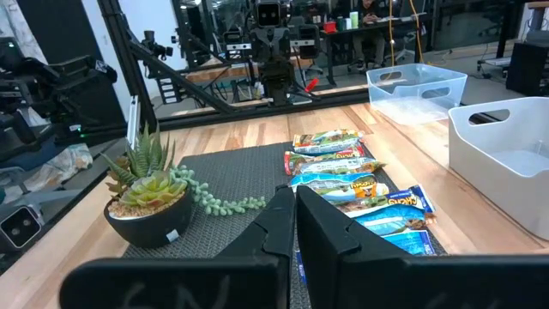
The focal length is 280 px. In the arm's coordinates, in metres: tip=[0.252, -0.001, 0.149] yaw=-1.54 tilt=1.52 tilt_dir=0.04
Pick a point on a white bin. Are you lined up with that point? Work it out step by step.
White bin: pixel (498, 149)
Spot straight below the gripper: below the image
Gap right in the image ≈ 0.302 m
Gap up in the image ≈ 0.288 m
Image right, in the arm's axes = (cos(yaw), sin(yaw)) = (cos(-1.54), sin(-1.54)) = (0.031, -1.000)
Image up, in the arm's axes = (-sin(yaw), cos(yaw)) = (1.000, 0.031)
Move = gap right · image right + gap up · image up = 0.302 · (0.031, -1.000) + 0.288 · (1.000, 0.031) = (0.297, -0.293) m
Goal = tip + move = (0.252, -0.001) + (0.297, -0.293) = (0.549, -0.294) m
Length of the move = √(0.297² + (-0.293)²) = 0.417 m
Lined up (within 0.02 m)? 0.417 ≥ 0.02, so no
